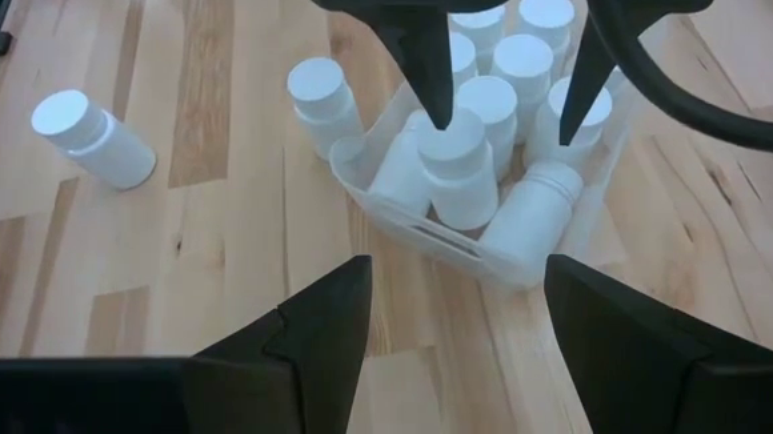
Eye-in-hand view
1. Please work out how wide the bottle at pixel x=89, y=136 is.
That'd be about 1.5 inches.
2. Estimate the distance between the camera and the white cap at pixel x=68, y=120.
Around 10.6 inches.
